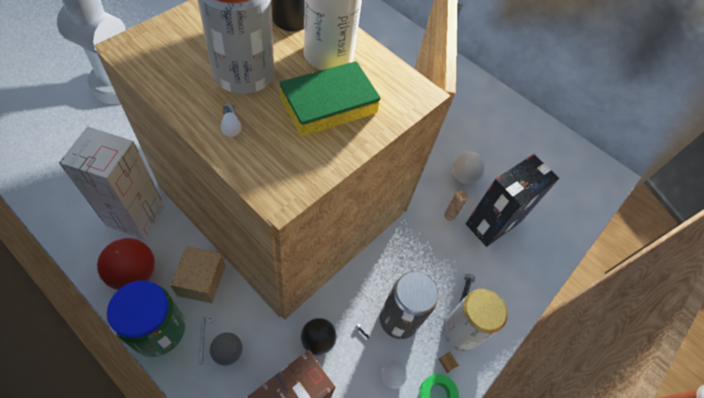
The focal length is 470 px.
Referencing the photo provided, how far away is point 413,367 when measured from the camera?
2.474 feet

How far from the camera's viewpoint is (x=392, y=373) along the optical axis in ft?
2.33

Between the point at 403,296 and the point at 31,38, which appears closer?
the point at 403,296

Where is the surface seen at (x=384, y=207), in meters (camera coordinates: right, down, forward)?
(0.053, 0.014, 0.760)

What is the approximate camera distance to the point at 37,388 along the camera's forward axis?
32.18 inches

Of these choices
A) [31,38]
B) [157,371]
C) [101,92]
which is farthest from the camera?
[31,38]

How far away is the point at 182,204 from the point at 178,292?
14.9 cm

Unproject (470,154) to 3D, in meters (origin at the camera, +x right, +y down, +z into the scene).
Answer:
(0.227, -0.085, 0.909)

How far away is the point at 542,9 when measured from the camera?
0.93 m

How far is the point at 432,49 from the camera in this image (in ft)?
2.60

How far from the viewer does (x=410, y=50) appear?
3.702 feet

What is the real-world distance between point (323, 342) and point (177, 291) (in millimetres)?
247

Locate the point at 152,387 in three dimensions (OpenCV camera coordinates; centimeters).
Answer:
(-64.1, 60.6, 151.7)

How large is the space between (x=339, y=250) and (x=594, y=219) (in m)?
0.54

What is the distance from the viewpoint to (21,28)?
40.79 inches

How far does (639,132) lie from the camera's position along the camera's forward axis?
0.94 metres

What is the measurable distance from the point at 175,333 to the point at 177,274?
0.09 meters

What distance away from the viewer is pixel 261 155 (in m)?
0.54

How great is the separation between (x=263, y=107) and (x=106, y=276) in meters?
0.38

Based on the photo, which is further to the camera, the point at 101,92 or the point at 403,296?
the point at 101,92

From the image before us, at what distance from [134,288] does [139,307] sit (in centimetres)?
2.9

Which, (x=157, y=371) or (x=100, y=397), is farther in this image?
(x=100, y=397)

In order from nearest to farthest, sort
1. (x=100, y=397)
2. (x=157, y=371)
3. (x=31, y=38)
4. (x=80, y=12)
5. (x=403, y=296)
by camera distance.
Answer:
(x=403, y=296) < (x=157, y=371) < (x=80, y=12) < (x=31, y=38) < (x=100, y=397)
